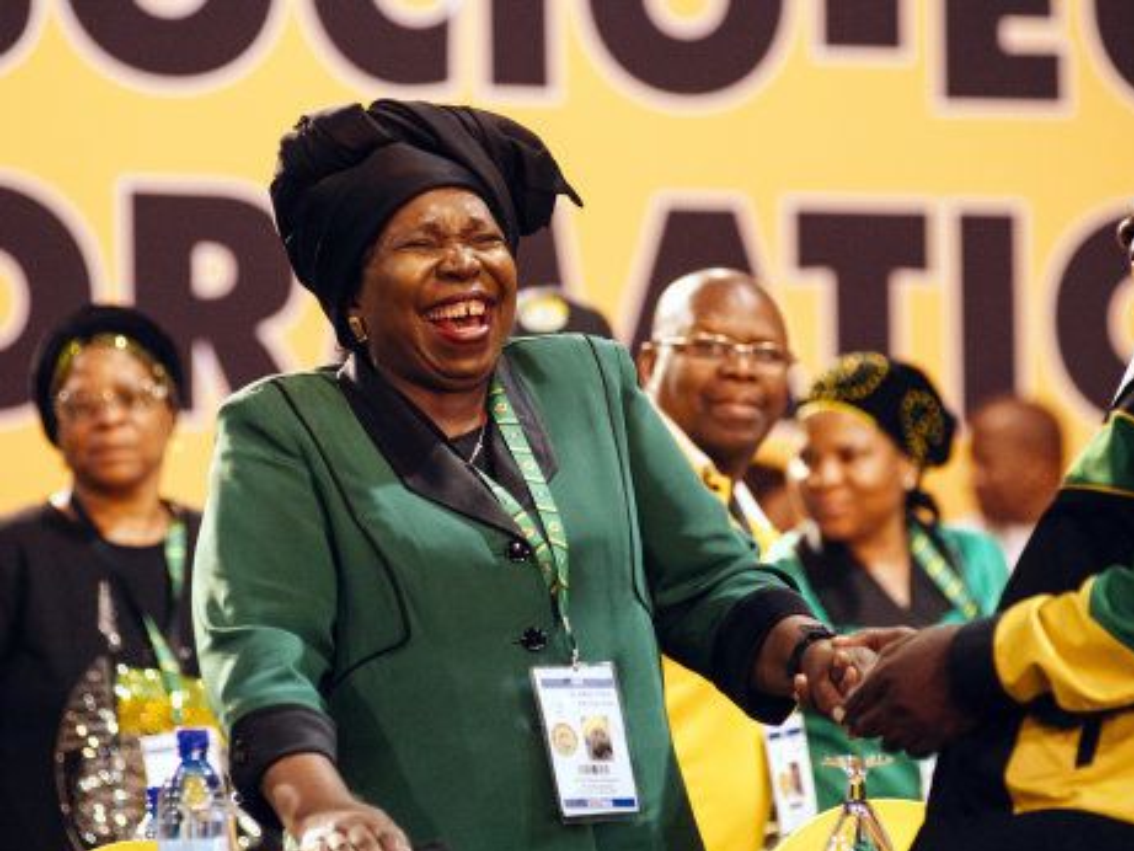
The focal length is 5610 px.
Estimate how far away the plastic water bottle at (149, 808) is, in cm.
1078.4
